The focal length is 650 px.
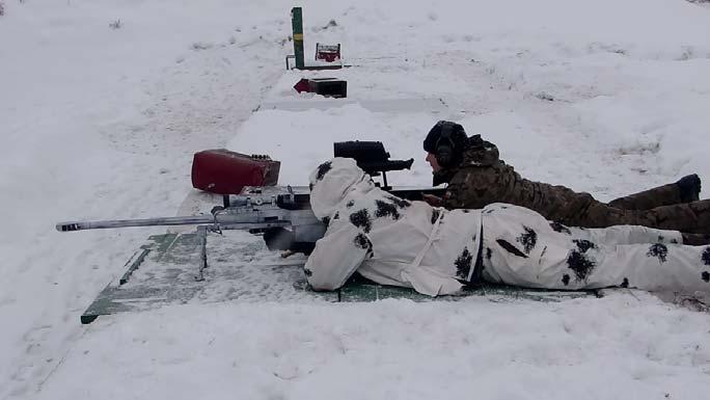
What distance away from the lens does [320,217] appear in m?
3.44

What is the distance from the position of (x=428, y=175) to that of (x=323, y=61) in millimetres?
6346

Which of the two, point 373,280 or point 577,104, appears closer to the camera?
point 373,280

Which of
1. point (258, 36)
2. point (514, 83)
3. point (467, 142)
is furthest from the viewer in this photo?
point (258, 36)

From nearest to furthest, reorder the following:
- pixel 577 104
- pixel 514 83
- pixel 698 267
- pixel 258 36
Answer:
1. pixel 698 267
2. pixel 577 104
3. pixel 514 83
4. pixel 258 36

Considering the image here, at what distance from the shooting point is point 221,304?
3090 millimetres

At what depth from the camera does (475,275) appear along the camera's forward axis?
10.8 ft

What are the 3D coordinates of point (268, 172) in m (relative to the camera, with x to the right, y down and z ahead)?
(-0.73, -0.23, 5.41)

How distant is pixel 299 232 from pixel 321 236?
4.9 inches

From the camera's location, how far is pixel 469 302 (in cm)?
315

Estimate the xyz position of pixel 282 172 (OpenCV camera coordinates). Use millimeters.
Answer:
(-665, -249, 5941)

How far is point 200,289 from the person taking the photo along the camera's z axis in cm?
347

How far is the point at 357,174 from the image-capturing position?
3531 mm

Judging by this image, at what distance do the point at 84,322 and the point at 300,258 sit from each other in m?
1.30

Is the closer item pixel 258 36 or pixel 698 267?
pixel 698 267

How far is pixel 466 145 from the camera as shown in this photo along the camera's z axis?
383 cm

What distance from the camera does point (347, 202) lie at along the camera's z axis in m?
3.35

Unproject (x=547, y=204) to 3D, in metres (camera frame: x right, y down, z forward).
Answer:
(1.14, 0.02, 3.83)

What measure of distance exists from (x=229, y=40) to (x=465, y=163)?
1172 centimetres

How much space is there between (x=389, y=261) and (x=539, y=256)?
758 mm

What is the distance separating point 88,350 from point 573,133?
20.4 ft

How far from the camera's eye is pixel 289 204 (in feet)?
12.0

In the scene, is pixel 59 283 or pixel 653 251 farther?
pixel 59 283
